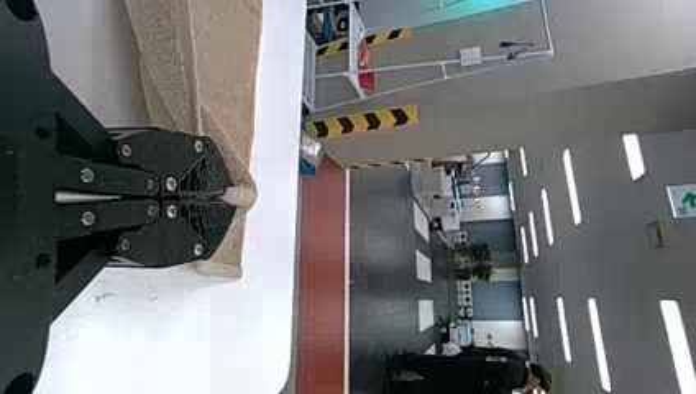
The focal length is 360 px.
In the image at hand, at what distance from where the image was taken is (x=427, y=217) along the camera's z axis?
861.2cm

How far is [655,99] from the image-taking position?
2.091 meters

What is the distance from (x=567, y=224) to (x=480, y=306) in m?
8.089

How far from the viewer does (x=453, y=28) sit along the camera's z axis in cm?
236.3

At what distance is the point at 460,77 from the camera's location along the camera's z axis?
7.372 feet

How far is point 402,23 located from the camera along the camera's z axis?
8.260 feet

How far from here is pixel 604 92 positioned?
2.041m

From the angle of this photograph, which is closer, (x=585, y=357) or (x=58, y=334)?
(x=58, y=334)

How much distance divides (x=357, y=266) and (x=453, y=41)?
6.965ft

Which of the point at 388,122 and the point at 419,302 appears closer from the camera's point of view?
the point at 388,122

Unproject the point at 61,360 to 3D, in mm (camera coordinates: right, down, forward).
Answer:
(-216, 122, 262)

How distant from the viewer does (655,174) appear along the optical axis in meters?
3.214

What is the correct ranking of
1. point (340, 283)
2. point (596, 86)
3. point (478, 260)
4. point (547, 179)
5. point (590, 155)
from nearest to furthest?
point (596, 86) → point (340, 283) → point (590, 155) → point (547, 179) → point (478, 260)

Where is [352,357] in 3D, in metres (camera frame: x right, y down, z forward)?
(-0.011, 1.418, 3.117)

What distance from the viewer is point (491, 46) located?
2237 millimetres

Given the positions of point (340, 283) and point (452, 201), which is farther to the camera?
point (452, 201)

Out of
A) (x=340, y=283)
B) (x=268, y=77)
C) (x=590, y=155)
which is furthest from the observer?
(x=590, y=155)

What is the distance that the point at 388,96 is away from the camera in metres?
2.387

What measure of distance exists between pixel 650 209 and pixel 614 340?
2245mm

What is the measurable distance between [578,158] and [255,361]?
6.220 metres

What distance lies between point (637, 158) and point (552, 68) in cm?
223.2

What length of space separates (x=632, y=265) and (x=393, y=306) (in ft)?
9.055

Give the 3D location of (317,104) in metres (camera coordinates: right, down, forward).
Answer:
(-0.258, -0.658, 2.571)
